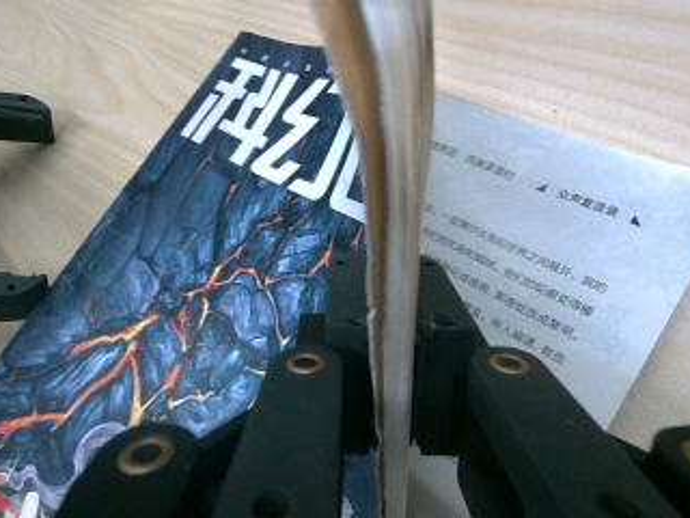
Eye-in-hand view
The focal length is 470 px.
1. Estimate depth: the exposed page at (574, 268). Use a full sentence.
The photo places the exposed page at (574, 268) at a depth of 130 millimeters.
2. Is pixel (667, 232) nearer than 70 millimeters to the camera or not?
No
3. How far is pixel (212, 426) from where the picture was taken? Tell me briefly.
Pixel (212, 426) lies at roughly 139 millimeters from the camera.
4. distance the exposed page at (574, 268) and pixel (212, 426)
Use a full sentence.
The Euclidean distance from the exposed page at (574, 268) to pixel (212, 426) measures 114 millimeters.
